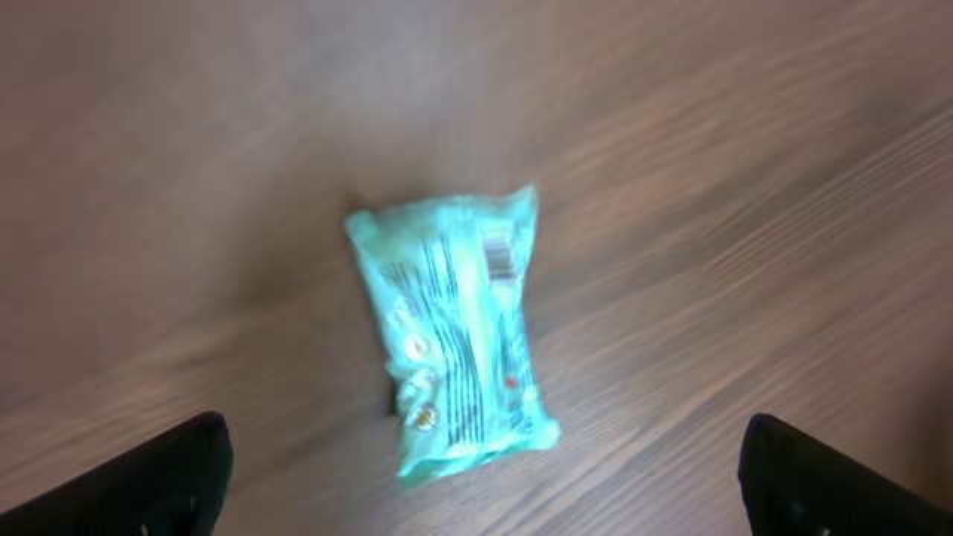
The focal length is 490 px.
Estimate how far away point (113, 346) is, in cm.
21.3
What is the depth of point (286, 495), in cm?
24.3
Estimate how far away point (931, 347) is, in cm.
30.4
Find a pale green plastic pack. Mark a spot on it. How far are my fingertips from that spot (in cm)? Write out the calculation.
Where the fingertips would meet: pixel (473, 440), depth: about 9.5 cm
Pale green plastic pack: pixel (444, 247), depth: about 20.7 cm
Forward = object depth - fingertip depth = 20.7 - 9.5 = 11.2 cm
Right of the fingertips: about -1.4 cm
Down from the fingertips: about -4.3 cm
Distance = sqrt(forward^2 + right^2 + down^2) = sqrt(11.2^2 + (-1.4)^2 + (-4.3)^2) = 12.1 cm
